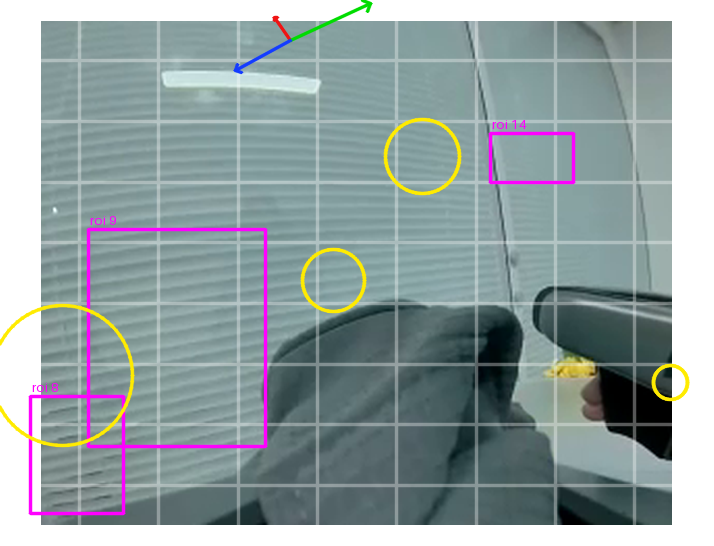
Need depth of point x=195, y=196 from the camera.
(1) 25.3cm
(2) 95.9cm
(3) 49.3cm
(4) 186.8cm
3
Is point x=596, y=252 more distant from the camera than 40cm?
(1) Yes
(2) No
1
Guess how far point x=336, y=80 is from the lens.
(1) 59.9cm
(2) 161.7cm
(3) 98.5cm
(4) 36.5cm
1
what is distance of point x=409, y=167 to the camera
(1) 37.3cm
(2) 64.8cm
2
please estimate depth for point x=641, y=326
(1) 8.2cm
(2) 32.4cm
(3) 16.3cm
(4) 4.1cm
1
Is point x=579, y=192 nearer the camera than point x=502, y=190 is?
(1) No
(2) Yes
1
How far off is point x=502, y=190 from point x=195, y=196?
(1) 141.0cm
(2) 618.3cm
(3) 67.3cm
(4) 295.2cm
3
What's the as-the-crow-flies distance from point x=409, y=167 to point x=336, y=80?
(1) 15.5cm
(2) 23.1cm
2
